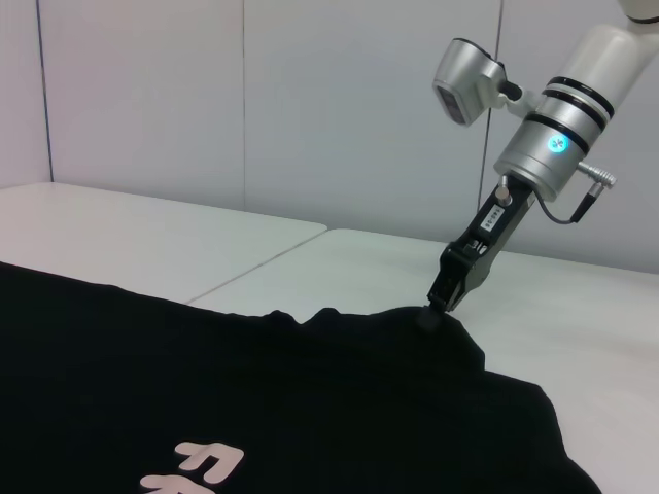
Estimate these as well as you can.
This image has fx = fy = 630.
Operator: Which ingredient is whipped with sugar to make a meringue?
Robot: Egg whites
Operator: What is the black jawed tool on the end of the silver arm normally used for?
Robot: It is normally used for gripping and holding things.
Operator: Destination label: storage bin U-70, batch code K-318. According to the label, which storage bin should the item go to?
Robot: It should go to storage bin U-70.
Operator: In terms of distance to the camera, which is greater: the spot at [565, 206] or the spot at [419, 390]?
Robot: The spot at [565, 206]
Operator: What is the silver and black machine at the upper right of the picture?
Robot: It is a robot arm with a gripper.
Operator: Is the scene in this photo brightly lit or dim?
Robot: The scene is brightly lit.
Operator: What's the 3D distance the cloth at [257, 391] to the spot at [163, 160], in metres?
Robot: Around 0.659 m
